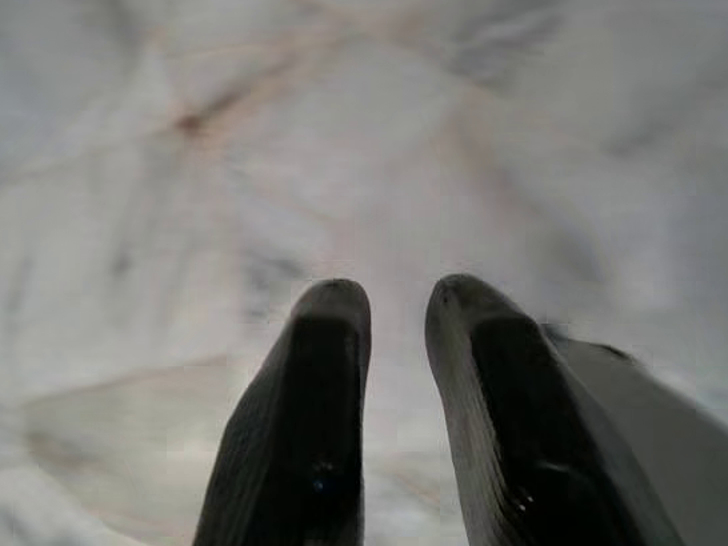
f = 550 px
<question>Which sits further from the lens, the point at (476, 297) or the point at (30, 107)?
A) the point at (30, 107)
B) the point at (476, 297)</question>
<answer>A</answer>
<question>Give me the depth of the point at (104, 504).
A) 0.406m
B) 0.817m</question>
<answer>B</answer>
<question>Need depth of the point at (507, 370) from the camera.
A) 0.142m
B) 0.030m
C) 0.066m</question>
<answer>C</answer>
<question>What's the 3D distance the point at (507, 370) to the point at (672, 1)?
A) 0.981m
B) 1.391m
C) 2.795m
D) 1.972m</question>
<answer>A</answer>
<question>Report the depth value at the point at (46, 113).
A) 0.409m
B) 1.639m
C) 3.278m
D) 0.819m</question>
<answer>D</answer>
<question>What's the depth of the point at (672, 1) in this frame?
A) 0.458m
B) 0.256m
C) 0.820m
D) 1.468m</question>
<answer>C</answer>
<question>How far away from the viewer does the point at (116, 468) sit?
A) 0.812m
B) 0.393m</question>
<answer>A</answer>
